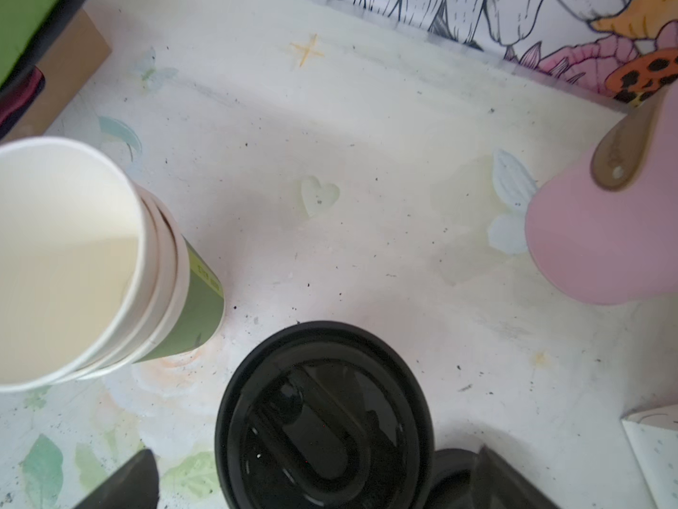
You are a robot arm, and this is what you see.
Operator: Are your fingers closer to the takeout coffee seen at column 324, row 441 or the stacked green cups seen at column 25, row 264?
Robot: the takeout coffee
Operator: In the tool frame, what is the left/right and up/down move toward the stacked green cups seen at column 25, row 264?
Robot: left by 13.0 cm; up by 3.0 cm
